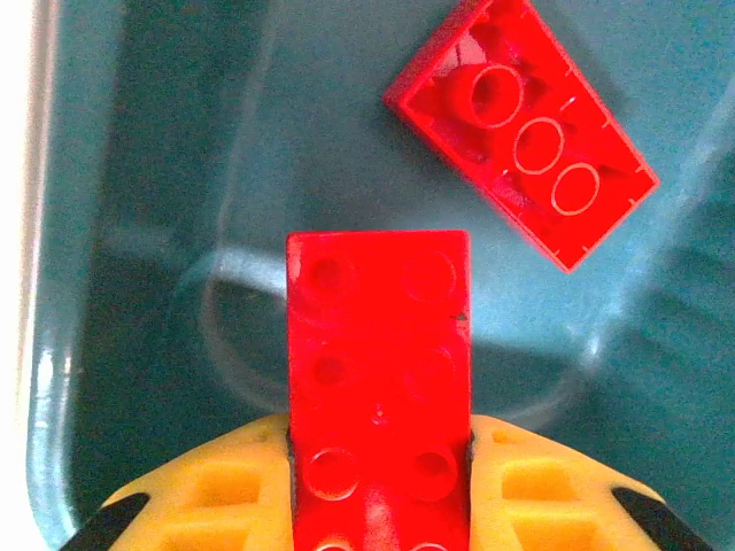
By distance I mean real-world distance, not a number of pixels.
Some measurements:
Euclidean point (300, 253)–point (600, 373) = 13 centimetres
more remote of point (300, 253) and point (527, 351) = point (527, 351)
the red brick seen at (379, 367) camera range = 8 centimetres
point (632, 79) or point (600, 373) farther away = point (600, 373)
